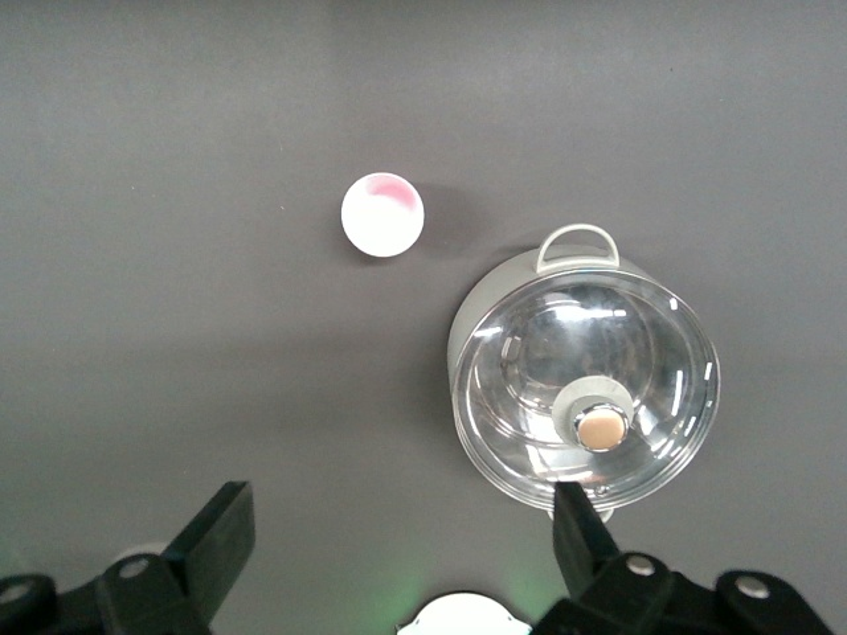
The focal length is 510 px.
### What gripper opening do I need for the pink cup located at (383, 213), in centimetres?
Approx. 8.0 centimetres.

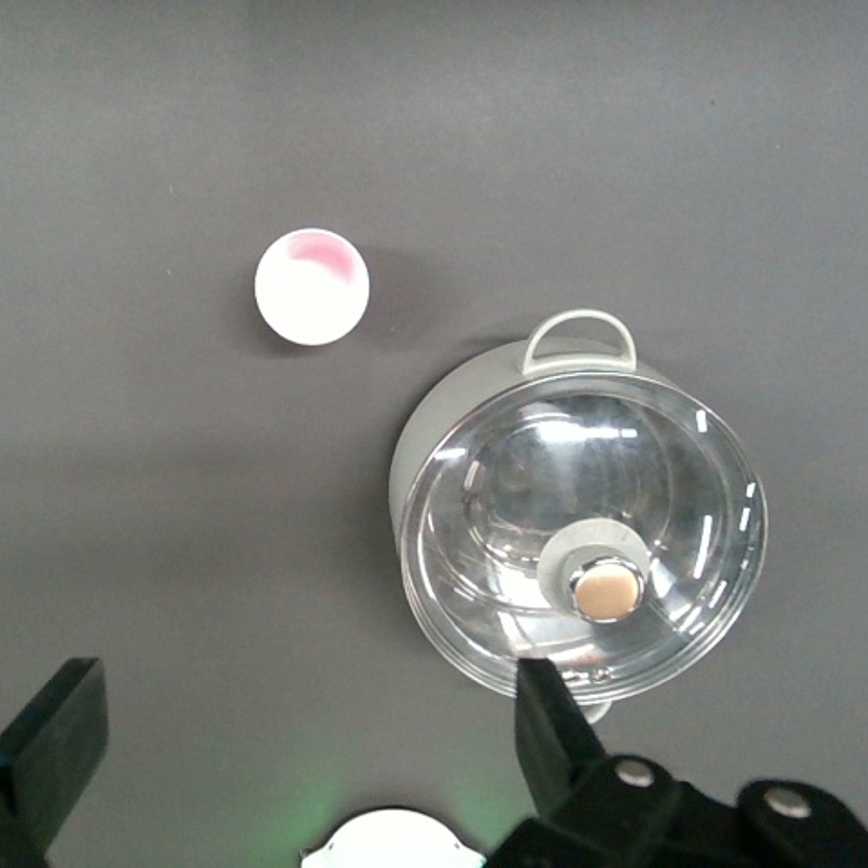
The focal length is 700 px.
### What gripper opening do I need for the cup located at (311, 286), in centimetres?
Approx. 8.1 centimetres.

